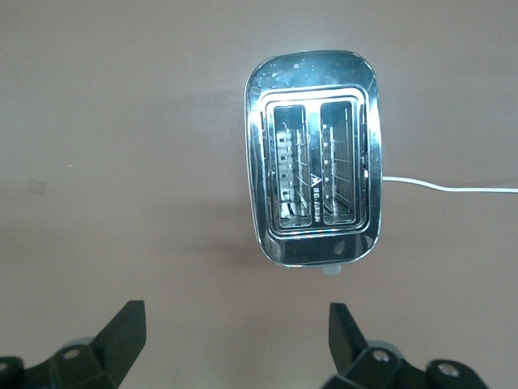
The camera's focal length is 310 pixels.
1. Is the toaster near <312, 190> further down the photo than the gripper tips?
no
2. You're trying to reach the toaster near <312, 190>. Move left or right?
right
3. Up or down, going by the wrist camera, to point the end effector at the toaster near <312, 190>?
up
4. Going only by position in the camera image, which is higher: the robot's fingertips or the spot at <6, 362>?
the robot's fingertips
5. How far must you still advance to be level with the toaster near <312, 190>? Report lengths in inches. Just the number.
8.1
